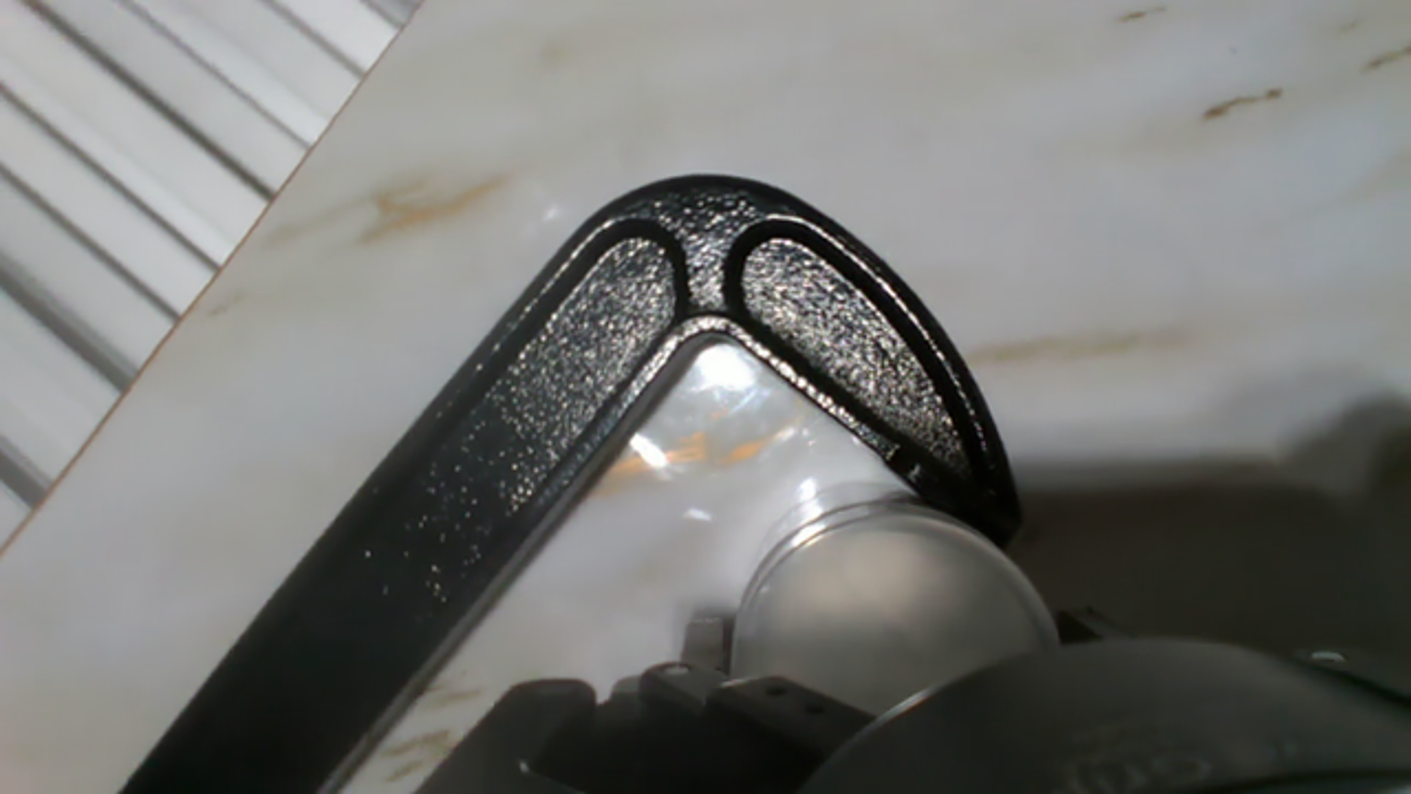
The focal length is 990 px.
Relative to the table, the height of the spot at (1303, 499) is 0.000 m.
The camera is 0.276 m above the table.
